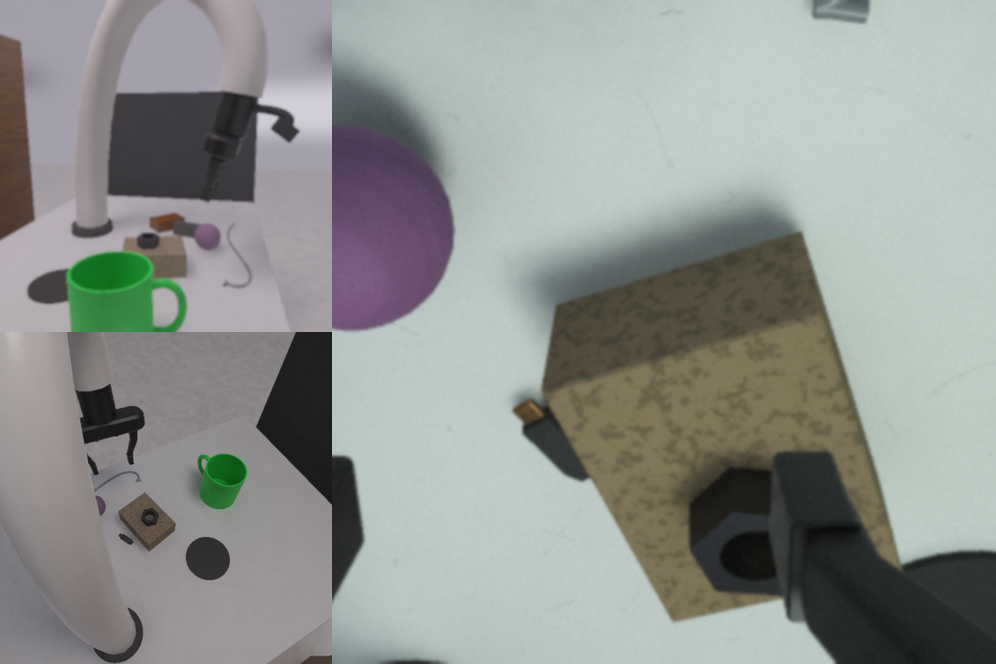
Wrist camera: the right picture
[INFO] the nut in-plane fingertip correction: 3.2 cm right, 5.6 cm down
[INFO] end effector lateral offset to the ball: 5.5 cm left
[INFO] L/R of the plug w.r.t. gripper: left
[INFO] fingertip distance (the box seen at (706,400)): 10.2 cm
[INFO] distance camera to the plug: 29.0 cm
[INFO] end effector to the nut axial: 8.5 cm
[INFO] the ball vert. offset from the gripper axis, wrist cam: 2.4 cm up
